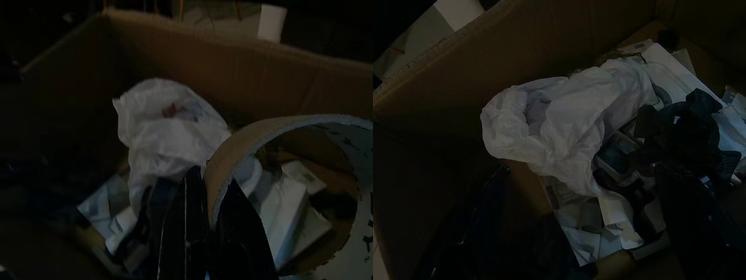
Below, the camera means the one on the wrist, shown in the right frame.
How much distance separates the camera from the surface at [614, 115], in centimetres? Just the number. 28.8
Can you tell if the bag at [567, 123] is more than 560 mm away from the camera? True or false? False
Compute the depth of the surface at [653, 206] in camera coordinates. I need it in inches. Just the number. 11.7
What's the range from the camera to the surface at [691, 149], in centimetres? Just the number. 24.7
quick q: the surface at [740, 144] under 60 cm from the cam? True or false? True
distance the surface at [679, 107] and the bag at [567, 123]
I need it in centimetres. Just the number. 12.2
